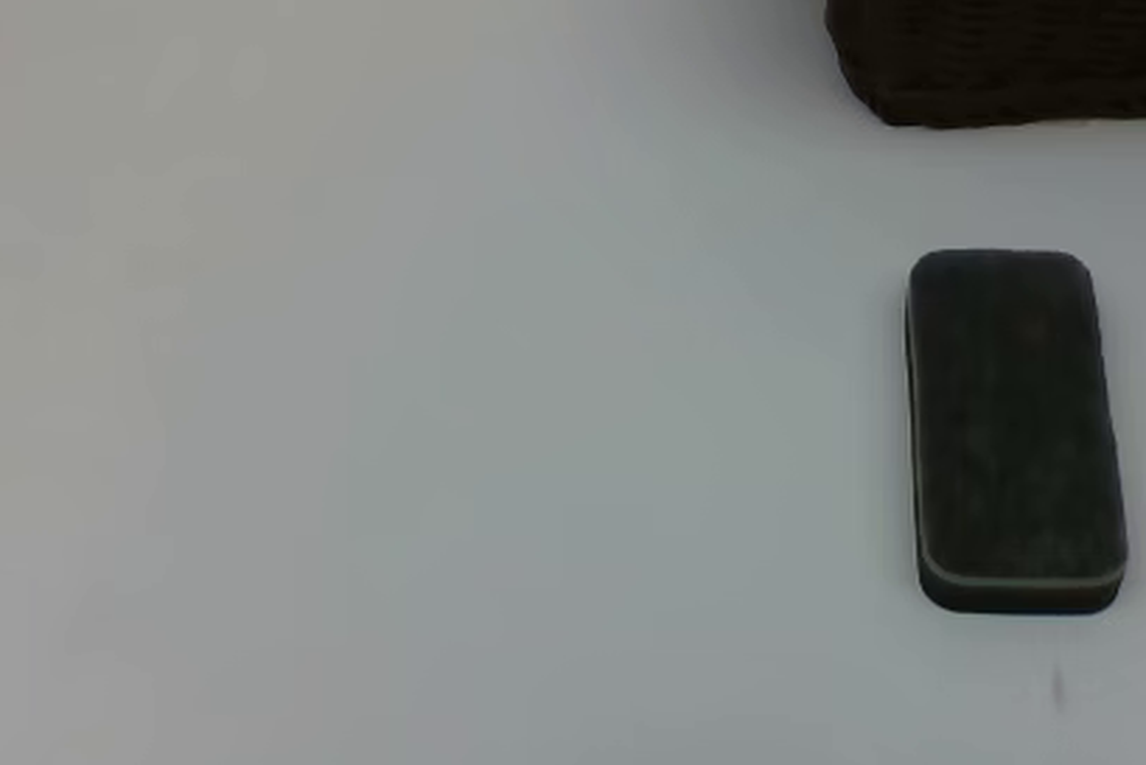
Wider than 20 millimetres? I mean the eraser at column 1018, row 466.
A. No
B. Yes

B

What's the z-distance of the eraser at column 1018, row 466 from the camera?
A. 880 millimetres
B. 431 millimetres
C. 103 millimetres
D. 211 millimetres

B

